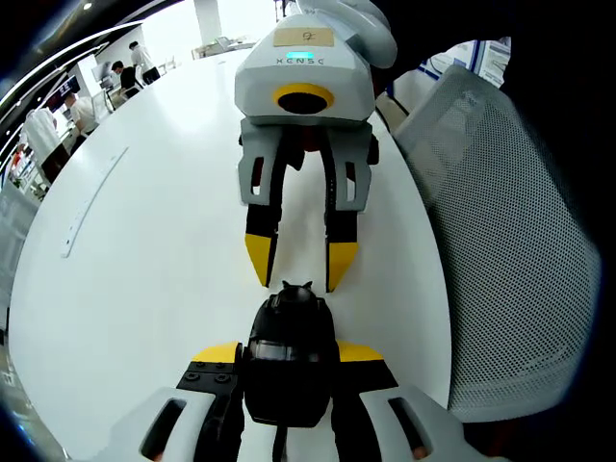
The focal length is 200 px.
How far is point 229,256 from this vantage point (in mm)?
195

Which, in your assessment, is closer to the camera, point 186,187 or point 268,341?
point 268,341

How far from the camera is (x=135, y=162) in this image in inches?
11.88

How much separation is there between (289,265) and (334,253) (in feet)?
0.180

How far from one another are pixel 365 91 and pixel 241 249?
17.4 cm

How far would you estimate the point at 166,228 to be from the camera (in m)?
0.216

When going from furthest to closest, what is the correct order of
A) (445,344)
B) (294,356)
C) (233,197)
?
(233,197) → (445,344) → (294,356)

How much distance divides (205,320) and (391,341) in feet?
0.557

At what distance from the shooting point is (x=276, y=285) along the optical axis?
0.180 metres

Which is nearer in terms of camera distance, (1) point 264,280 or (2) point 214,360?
(2) point 214,360

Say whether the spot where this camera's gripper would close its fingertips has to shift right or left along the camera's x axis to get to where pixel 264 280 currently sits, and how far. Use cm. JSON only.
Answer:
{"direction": "left", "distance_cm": 3.3}

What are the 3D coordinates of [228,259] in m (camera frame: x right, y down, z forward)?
(-0.070, 0.017, 0.194)

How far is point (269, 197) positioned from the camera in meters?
0.144

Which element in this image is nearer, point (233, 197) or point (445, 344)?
point (445, 344)

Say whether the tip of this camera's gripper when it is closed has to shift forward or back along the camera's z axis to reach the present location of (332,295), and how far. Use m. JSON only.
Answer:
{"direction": "forward", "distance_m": 0.059}

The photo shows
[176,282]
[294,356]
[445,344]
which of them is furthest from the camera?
[176,282]

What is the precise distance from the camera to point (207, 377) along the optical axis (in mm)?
63

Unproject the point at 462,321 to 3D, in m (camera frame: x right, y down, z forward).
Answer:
(0.168, 0.081, 0.147)

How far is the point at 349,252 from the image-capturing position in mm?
148

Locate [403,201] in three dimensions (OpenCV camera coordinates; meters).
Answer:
(0.127, -0.050, 0.220)

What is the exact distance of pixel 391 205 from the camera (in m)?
0.217

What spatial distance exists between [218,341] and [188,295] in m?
0.057

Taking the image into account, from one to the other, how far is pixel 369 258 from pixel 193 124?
42.1 cm

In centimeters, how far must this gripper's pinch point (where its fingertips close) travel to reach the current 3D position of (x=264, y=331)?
3.6

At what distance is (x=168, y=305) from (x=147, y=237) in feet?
0.337

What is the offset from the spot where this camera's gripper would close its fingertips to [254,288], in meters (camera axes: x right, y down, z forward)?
(-0.044, -0.017, 0.064)

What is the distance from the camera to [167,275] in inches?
7.37
